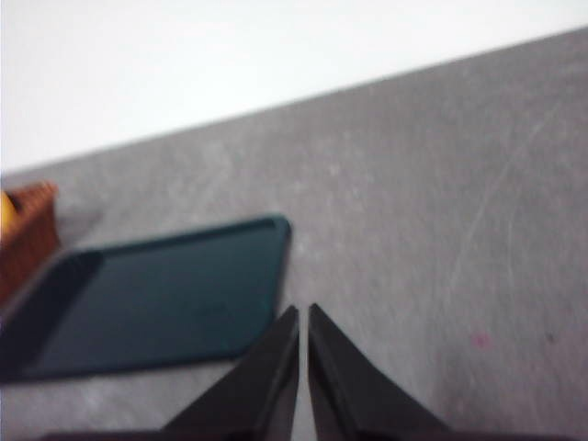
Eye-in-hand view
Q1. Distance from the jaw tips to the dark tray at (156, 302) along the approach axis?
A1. Approximately 7.9 inches.

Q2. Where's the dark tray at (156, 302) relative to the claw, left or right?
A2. Hmm, left.

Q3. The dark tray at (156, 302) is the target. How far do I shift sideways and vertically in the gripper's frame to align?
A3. You'd move 4.9 inches to the left and 4.8 inches down.

